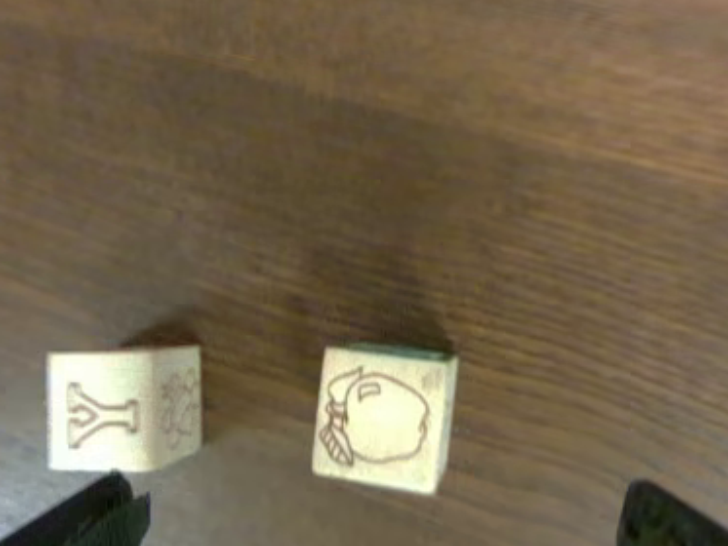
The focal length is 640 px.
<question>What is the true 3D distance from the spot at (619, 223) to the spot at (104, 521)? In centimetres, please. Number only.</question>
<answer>13.9</answer>
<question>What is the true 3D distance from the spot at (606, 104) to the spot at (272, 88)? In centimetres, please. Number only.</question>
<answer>9.5</answer>
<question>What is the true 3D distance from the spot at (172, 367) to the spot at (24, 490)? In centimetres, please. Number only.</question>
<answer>7.7</answer>
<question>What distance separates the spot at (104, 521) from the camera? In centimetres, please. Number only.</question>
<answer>8.4</answer>
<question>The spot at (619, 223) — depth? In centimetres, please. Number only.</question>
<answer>16.6</answer>
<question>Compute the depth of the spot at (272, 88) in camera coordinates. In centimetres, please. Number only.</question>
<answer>19.0</answer>
